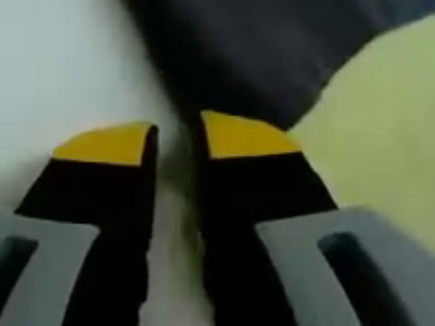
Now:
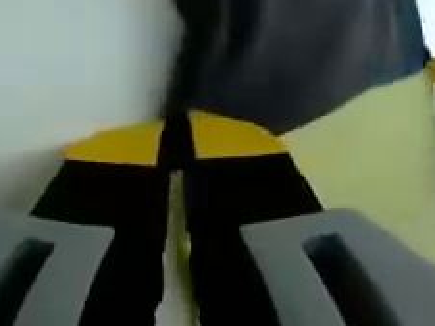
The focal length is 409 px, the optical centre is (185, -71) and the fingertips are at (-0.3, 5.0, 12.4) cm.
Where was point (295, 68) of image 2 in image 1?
[299, 28]
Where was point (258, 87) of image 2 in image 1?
[260, 64]
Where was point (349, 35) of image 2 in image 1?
out of view
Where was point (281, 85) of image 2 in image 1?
[287, 53]
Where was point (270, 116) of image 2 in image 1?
[280, 95]
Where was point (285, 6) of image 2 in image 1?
out of view
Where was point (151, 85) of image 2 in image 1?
[136, 74]
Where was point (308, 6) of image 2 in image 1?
out of view
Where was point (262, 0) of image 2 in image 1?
out of view
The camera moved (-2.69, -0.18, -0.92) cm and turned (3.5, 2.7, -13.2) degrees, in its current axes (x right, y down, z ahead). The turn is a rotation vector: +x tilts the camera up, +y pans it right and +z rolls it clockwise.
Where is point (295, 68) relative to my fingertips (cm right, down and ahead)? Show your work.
Same point in image 1: (299, 28)
Lens distortion: too large to triangulate
Estimated depth ≈ 17.9 cm
Right of the camera ≈ 5.2 cm
Down from the camera ≈ 6.5 cm
Offset = (right, down, depth) - fingertips = (5.2, 6.5, 17.9) - (-0.3, 5.0, 12.4) = (5.5, 1.5, 5.5) cm
Between the fingers? no
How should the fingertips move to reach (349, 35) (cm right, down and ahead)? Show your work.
Same point in image 1: out of view, so can't triangulate
Estimated depth ≈ 23.7 cm
Right of the camera ≈ 10.4 cm
Down from the camera ≈ 6.7 cm
Offset = (right, down, depth) - fingertips = (10.4, 6.7, 23.7) - (-0.3, 5.0, 12.4) = (10.7, 1.7, 11.3) cm
Between the fingers? no
